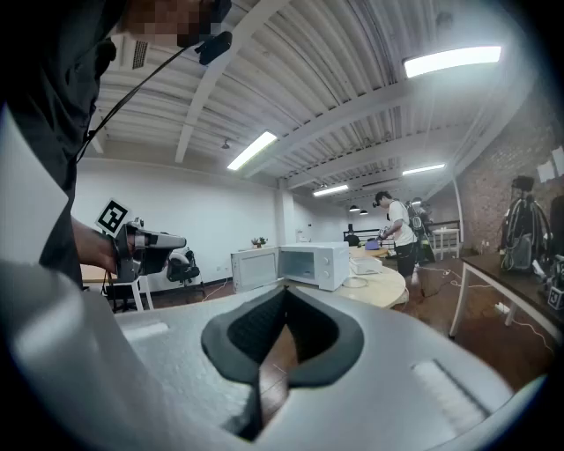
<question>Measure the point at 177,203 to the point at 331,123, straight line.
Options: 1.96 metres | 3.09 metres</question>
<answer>3.09 metres</answer>
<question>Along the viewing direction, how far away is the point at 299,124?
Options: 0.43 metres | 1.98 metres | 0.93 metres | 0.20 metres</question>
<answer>1.98 metres</answer>
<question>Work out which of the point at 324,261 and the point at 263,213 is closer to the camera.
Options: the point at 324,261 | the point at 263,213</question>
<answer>the point at 324,261</answer>
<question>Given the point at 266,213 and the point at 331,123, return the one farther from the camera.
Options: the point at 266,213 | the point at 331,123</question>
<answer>the point at 266,213</answer>
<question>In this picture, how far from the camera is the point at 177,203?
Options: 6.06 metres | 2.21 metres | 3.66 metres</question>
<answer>2.21 metres</answer>
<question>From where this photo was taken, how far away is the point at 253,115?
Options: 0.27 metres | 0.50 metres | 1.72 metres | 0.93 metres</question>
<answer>1.72 metres</answer>
